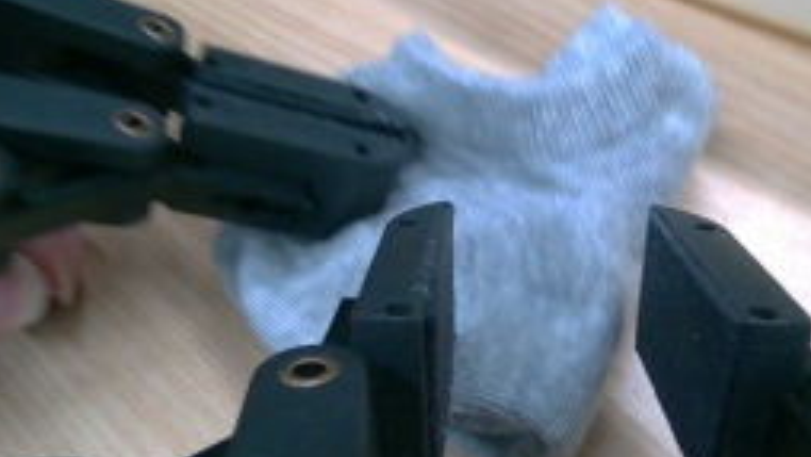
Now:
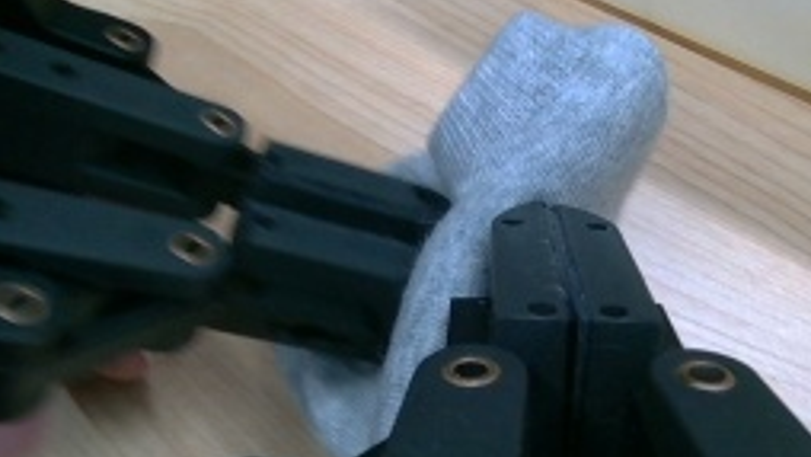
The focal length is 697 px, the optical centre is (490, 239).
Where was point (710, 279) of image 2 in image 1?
hidden
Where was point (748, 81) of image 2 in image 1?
[723, 22]
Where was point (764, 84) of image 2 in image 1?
[740, 24]
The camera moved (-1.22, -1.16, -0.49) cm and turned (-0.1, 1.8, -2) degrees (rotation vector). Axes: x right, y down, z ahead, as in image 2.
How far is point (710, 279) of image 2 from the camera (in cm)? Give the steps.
In image 1: hidden, so can't triangulate
Estimated depth ≈ 14.9 cm
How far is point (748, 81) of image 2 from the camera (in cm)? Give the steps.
In image 1: (723, 22)
Lens distortion: small
Without the rotation = (723, 22) rotated by (0.1, -1.8, 2) degrees = (706, 31)
Parallax in y = 31 - 81 = -50 px
Pixels from centre = 31 - 239 = -208 px
Depth = (focal length * move down - pixels from centre * move ahead) / parallax = (697 * (-1.16) - (-208) * (-0.49)) / (-50) = (-808.52 - 101.92) / (-50) = -910.44 / (-50) = 18.2 cm
